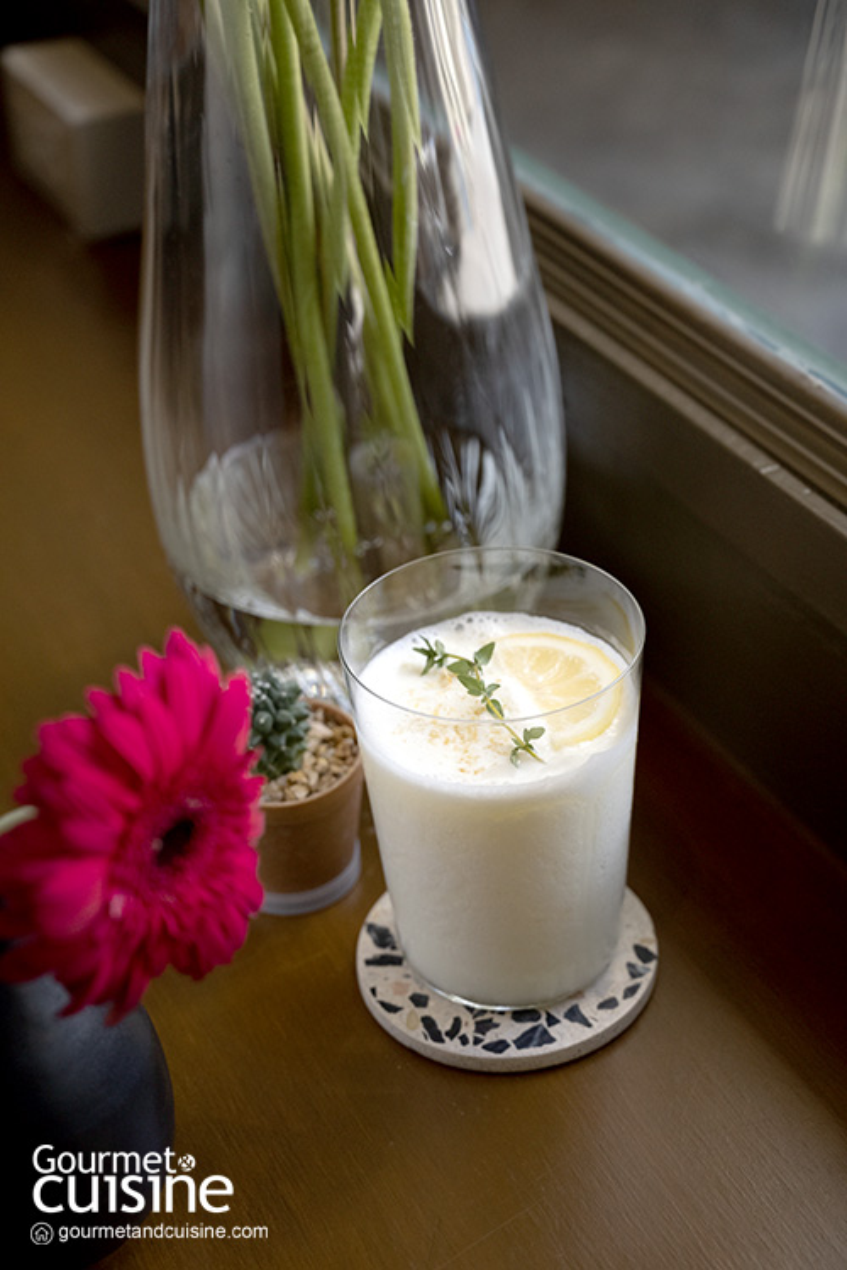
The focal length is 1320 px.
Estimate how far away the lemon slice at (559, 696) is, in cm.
50.4
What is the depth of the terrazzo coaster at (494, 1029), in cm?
53.6
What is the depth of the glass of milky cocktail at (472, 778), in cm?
50.6
